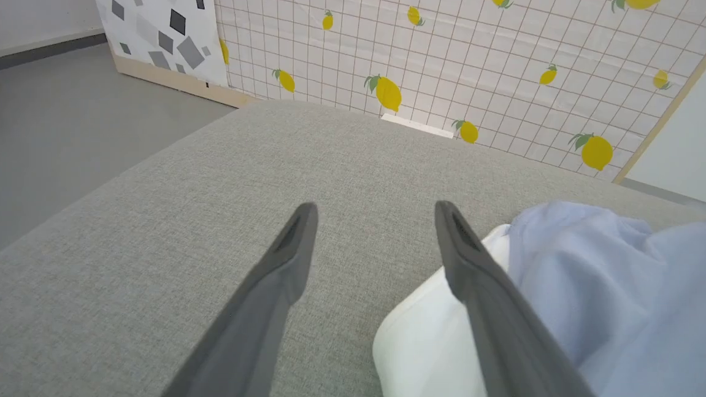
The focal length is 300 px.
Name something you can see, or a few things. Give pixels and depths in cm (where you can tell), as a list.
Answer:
- white cloth [426,348]
- lemon-print grid panel [494,53]: 72.2 cm

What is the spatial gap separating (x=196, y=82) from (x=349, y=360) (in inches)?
49.09

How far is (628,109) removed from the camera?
68.3 centimetres

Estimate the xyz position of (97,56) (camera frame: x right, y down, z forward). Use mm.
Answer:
(-1211, -670, 1381)

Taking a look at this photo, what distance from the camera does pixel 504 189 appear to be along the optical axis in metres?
0.294

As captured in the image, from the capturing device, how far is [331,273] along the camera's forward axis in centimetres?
20.0

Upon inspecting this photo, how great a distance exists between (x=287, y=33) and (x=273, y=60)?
0.108 meters

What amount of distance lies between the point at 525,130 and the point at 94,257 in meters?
0.918

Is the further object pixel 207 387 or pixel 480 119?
pixel 480 119

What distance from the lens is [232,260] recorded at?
0.670ft

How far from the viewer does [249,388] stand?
6.0 cm

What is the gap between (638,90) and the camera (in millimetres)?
652

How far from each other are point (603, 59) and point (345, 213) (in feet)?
2.585

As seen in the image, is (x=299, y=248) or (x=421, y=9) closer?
(x=299, y=248)

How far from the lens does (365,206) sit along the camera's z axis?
254 mm

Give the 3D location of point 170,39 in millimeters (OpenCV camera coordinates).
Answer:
(-647, -565, 1044)

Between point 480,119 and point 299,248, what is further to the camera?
point 480,119

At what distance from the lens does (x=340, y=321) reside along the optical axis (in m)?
0.177
